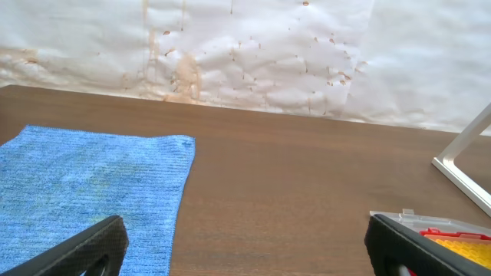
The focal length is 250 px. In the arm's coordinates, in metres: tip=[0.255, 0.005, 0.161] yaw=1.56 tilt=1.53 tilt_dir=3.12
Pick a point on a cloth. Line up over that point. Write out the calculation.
Cloth: at (80, 176)
Spot straight below the gripper: below the picture
Offset right in the picture: about -0.219 m
Offset up in the picture: about 0.199 m
Picture right, in the arm's axes = (cos(yaw), sin(yaw)) = (cos(1.56), sin(1.56)) = (0.011, 1.000)
Picture up, in the arm's axes = (-sin(yaw), cos(yaw)) = (-1.000, 0.011)
Move = offset right * picture right + offset up * picture up = -0.219 * (0.011, 1.000) + 0.199 * (-1.000, 0.011) = (-0.201, -0.217) m
Goal = tip + move = (0.255, 0.005) + (-0.201, -0.217) = (0.054, -0.212) m
Distance to move = sqrt((-0.201)^2 + (-0.217)^2) = 0.296 m
Lined up already (within 0.02 m)? 0.296 >= 0.02, so no
